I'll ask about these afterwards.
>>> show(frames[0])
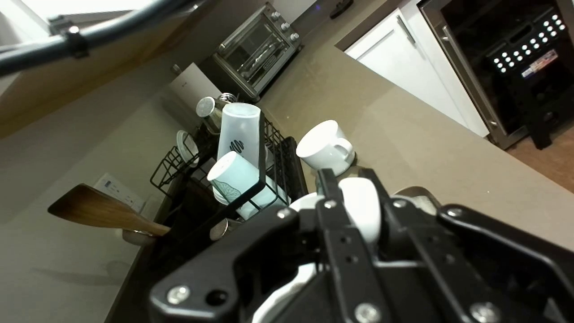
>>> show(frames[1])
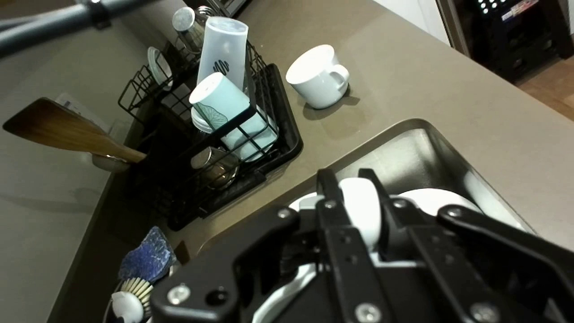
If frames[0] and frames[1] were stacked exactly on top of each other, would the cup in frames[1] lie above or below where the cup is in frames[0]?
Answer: above
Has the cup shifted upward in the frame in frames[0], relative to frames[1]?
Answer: no
